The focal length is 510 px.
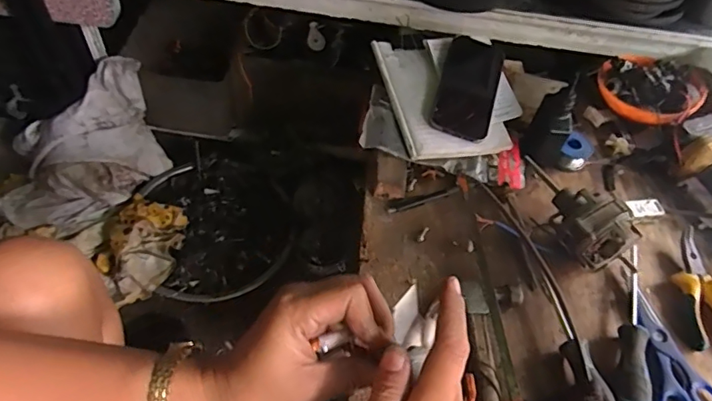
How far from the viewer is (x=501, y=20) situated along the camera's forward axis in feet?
2.599

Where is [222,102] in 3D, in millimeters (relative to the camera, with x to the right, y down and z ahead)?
(-256, -187, 970)

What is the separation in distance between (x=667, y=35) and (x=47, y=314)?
0.910 metres

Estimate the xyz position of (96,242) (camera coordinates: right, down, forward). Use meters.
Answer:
(-0.472, 0.077, 0.911)

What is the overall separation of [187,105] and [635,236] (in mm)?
784

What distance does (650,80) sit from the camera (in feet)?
2.481

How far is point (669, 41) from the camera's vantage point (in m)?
0.810

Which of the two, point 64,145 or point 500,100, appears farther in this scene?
point 64,145

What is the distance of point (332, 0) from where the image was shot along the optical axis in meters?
0.819

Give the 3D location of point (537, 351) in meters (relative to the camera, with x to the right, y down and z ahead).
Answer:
(0.201, 0.168, 0.562)

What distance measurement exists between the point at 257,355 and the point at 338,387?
0.168 feet

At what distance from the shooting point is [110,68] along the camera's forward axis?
921 millimetres

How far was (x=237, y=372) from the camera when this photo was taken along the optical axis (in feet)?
0.984

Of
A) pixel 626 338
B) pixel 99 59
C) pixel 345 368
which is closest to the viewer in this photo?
pixel 345 368

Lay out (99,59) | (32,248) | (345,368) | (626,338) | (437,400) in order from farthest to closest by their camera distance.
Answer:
(99,59)
(626,338)
(32,248)
(345,368)
(437,400)

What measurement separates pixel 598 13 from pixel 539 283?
19.06 inches

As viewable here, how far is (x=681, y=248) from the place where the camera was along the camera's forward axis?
641 millimetres

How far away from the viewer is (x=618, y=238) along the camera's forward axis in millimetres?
577

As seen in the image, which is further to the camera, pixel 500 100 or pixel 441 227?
pixel 500 100

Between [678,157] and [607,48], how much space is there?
0.224 m

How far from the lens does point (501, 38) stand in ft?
2.709

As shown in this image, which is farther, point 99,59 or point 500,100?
point 99,59

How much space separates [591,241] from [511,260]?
0.094 meters
